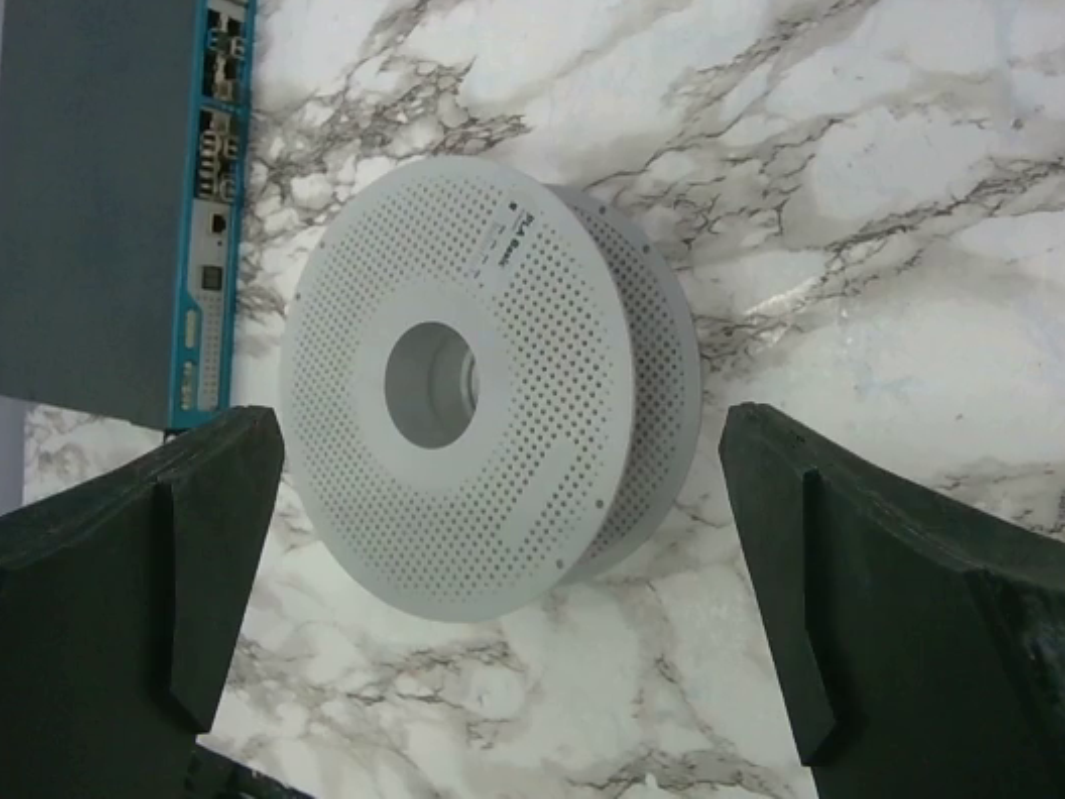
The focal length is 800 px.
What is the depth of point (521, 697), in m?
0.389
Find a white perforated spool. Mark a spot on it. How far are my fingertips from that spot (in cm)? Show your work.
Where the fingertips would meet: pixel (499, 424), depth ≈ 14.9 cm
White perforated spool: pixel (460, 527), depth ≈ 33.0 cm
Forward = object depth − fingertip depth = 33.0 − 14.9 = 18.1 cm
Right of the fingertips ≈ -2.3 cm
Down from the fingertips ≈ 6.7 cm
Distance = √(forward² + right² + down²) = √(18.1² + (-2.3)² + 6.7²) = 19.4 cm
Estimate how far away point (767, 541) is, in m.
0.127
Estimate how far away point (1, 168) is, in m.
0.654
